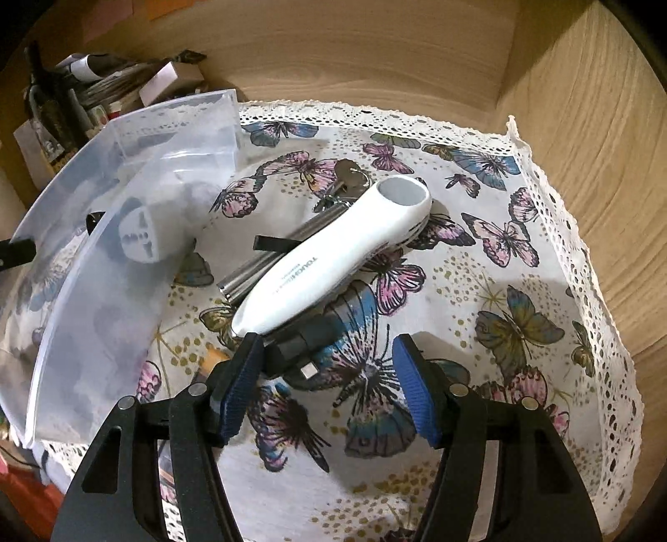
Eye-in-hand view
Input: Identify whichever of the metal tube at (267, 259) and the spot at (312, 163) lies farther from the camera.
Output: the spot at (312, 163)
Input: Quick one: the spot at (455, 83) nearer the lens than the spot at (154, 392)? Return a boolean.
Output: false
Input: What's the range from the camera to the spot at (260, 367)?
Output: around 10.6 centimeters
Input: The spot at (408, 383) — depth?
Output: around 9.1 centimeters
